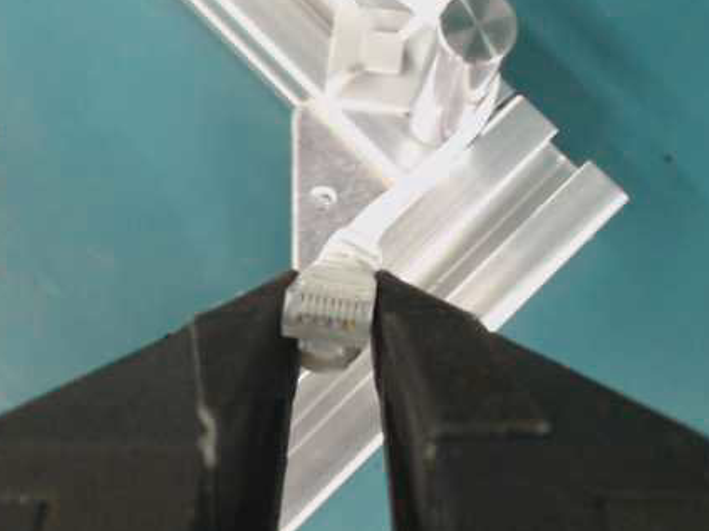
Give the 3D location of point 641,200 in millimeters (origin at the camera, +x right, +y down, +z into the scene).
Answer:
(63, -14, 241)

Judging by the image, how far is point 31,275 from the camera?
0.24 metres

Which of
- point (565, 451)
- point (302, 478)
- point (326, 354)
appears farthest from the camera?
point (302, 478)

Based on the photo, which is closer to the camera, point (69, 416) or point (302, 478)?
point (69, 416)

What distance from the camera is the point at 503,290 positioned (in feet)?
0.76

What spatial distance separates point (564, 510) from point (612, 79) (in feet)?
0.60

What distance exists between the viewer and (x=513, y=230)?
0.771 feet

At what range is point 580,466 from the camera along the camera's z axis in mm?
83

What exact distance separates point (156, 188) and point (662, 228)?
0.11 m

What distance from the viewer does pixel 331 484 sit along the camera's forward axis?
0.740 ft

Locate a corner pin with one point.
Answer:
(456,57)

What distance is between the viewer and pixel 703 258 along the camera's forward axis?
0.24 metres

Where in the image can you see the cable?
[408,191]

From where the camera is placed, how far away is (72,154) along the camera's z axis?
243 millimetres

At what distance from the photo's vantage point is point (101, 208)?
0.790 ft

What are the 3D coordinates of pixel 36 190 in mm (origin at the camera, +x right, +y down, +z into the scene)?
(-71, -17, 242)

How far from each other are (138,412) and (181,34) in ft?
0.56

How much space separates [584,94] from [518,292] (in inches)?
1.90

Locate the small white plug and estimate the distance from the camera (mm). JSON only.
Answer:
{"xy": [327, 307], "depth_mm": 146}

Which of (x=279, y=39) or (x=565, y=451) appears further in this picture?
(x=279, y=39)
